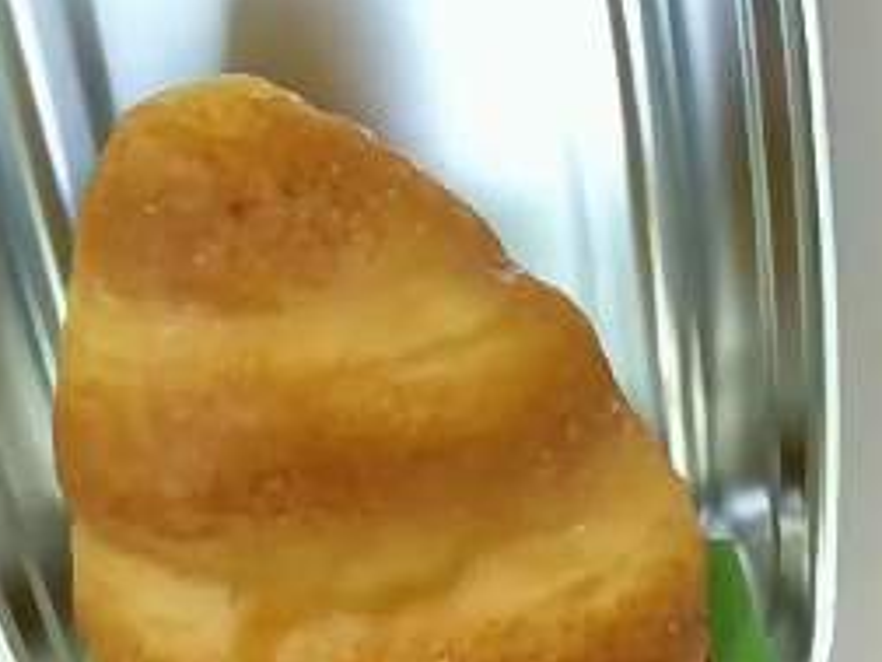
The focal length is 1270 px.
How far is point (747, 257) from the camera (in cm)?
19.4
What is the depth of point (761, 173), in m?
0.18
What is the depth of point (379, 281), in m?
0.10
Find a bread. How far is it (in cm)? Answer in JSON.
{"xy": [390, 551], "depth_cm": 9.5}
